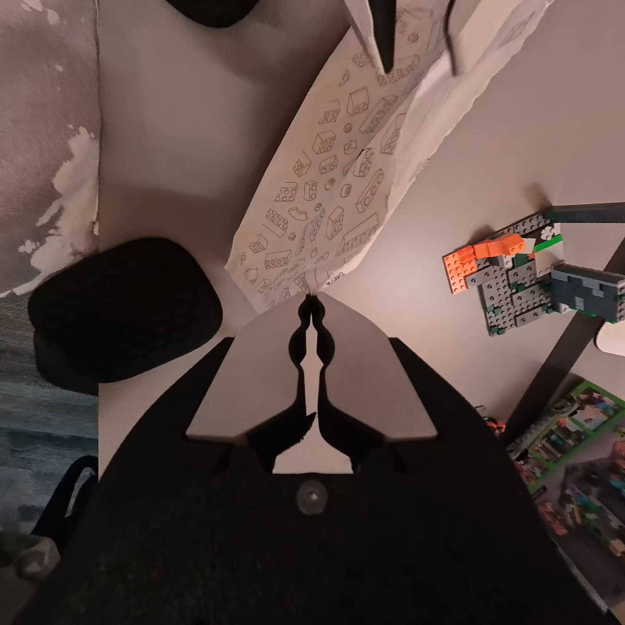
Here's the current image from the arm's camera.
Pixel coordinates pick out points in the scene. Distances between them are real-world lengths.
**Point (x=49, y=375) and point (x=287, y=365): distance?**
44.9 cm

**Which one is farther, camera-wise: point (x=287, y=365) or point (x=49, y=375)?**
point (x=49, y=375)

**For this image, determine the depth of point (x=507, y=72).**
23.8 cm

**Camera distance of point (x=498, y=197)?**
27.9 cm

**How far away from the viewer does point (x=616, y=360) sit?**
37.5 cm

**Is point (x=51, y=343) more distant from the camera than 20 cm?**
yes

